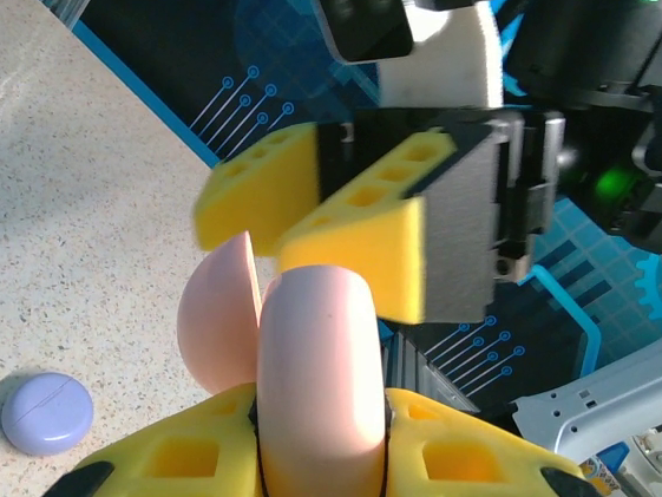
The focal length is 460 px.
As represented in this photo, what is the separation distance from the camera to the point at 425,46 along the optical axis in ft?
0.542

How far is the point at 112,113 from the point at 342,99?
0.311 m

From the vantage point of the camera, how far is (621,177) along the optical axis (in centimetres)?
21.5

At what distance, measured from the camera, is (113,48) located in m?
0.693

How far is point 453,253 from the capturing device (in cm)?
12.6

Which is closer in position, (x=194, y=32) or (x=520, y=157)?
(x=520, y=157)

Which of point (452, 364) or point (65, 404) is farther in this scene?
point (452, 364)

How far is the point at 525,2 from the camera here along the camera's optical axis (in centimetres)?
20.6

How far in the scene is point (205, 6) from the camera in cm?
65.0

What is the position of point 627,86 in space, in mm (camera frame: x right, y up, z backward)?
(125, 68, -194)

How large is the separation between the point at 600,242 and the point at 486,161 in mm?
655

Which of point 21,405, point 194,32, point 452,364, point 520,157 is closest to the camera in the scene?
point 520,157

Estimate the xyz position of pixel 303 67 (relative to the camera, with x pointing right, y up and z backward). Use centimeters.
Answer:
(-3.9, 26.0, -65.9)

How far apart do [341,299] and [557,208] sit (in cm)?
68.7

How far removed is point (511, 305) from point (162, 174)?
555mm

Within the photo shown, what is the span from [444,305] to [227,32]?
0.650 m

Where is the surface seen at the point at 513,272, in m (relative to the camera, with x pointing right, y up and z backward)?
(0.066, -0.008, -0.166)

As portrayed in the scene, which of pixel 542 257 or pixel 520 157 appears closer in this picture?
pixel 520 157

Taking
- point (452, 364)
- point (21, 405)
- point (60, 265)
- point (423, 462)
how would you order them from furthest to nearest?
point (452, 364)
point (60, 265)
point (21, 405)
point (423, 462)

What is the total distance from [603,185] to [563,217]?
50.0 centimetres

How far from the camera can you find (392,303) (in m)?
0.119

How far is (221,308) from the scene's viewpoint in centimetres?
10.2

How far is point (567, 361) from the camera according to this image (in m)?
0.752
